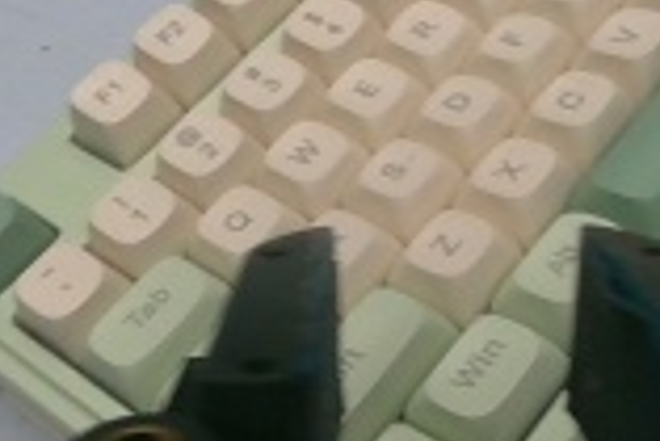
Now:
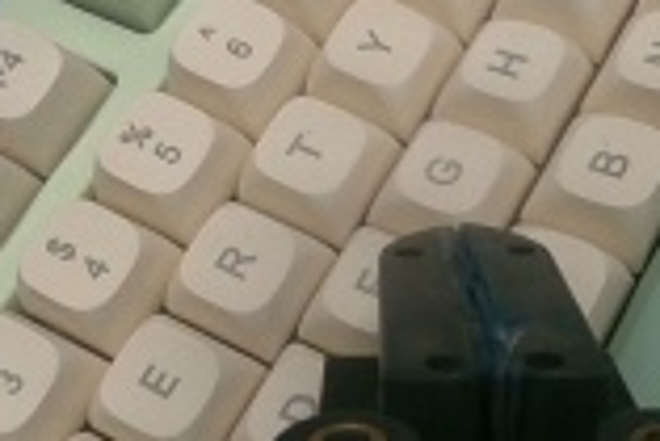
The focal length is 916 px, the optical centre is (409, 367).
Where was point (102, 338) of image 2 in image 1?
[332, 71]
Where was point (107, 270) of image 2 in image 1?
[341, 30]
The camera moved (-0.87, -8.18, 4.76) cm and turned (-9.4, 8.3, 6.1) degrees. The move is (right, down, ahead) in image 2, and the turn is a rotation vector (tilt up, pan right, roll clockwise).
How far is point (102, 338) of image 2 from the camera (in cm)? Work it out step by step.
In image 1: (332, 71)
Lens distortion: small
Without the rotation = (332, 71) rotated by (9.4, -8.3, -6.1) degrees = (142, -98)
Disparity in y = -98 - 338 = -436 px
Pixels from centre = -98 - 367 = -465 px
Depth = (focal length · move down - pixels from centre · move ahead) / disparity = (916 · (-8.18) - (-465) · 4.76) / (-436) = (-7492.88 - (-2213.4)) / (-436) = -5279.48 / (-436) = 12.1 cm
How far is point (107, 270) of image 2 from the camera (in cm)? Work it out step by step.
In image 1: (341, 30)
Lens distortion: small
Without the rotation = (341, 30) rotated by (9.4, -8.3, -6.1) degrees = (146, -147)
Disparity in y = -147 - 270 = -417 px
Pixels from centre = -147 - 367 = -514 px
Depth = (focal length · move down - pixels from centre · move ahead) / disparity = (916 · (-8.18) - (-514) · 4.76) / (-417) = (-7492.88 - (-2446.64)) / (-417) = -5046.24 / (-417) = 12.1 cm
